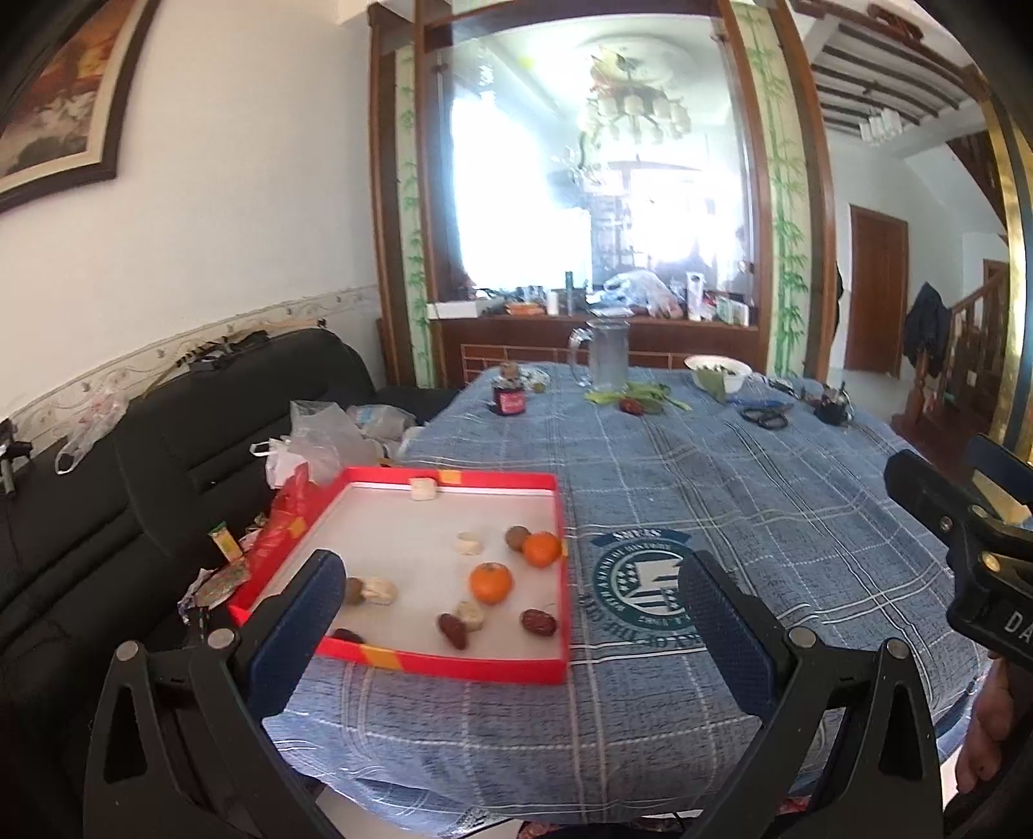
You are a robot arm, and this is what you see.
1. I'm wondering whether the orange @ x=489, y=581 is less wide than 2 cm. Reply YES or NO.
NO
